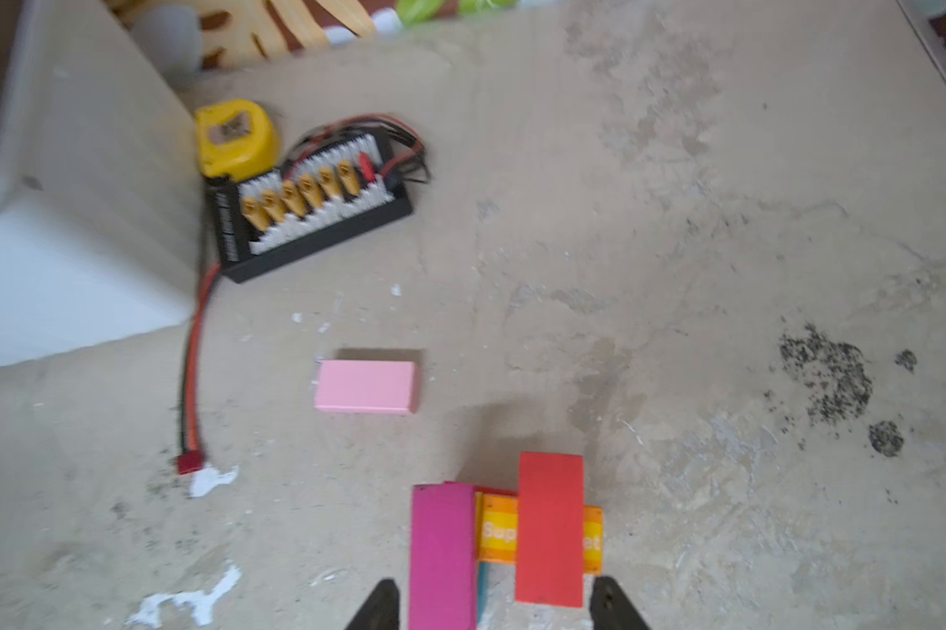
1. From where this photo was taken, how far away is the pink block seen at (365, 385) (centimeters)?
It's about 26.0 centimeters away.
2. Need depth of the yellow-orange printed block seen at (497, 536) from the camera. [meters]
Roughly 0.201 meters from the viewpoint.
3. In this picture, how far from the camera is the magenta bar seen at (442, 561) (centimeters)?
About 18.6 centimeters from the camera.
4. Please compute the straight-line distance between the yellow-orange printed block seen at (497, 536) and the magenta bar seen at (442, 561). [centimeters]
Around 2.9 centimeters.
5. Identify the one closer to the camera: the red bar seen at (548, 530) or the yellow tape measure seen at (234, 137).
The red bar is nearer the lens.
